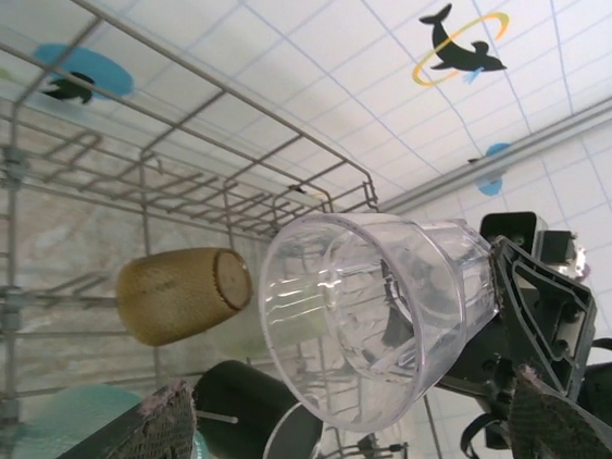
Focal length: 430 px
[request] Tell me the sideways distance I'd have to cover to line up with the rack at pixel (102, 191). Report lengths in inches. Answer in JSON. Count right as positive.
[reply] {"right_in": -9.5}
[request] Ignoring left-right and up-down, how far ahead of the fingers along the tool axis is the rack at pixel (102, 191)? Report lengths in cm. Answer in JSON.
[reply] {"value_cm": 32.5}
